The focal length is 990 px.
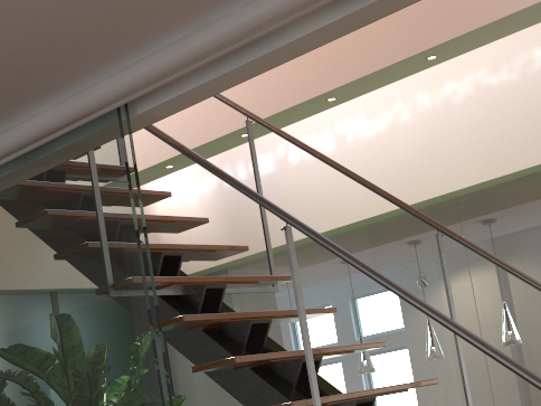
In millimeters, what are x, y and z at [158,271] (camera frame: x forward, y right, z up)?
(3755, -415, -256)

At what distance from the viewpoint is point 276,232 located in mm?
5727

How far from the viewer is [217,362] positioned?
10.0 feet

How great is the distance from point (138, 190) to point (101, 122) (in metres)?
0.24

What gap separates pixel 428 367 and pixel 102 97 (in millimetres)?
2824

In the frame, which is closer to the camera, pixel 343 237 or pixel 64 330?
pixel 64 330

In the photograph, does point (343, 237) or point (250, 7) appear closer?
point (250, 7)

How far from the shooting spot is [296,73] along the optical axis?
183 inches

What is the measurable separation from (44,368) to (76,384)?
0.17 meters

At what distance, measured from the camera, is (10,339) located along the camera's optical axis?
335 centimetres

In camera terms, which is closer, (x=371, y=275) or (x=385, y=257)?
(x=371, y=275)

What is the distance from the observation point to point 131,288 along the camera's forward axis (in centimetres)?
295

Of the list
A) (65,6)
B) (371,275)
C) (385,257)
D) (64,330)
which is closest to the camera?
(65,6)

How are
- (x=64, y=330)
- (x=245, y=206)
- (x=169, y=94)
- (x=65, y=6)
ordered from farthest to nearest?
(x=245, y=206) → (x=64, y=330) → (x=169, y=94) → (x=65, y=6)

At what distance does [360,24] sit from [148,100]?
749 millimetres

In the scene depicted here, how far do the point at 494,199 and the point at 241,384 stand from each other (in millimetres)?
2110

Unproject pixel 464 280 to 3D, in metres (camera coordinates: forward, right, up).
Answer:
(5.02, 1.00, -0.39)

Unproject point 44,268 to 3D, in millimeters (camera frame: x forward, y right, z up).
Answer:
(3243, -714, -213)

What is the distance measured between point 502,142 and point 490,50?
1.49 ft

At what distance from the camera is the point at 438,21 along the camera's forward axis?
4129 millimetres

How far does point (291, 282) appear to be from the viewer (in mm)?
5832

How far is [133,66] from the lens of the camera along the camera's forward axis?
2.82m

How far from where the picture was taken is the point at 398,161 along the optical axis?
17.0 feet
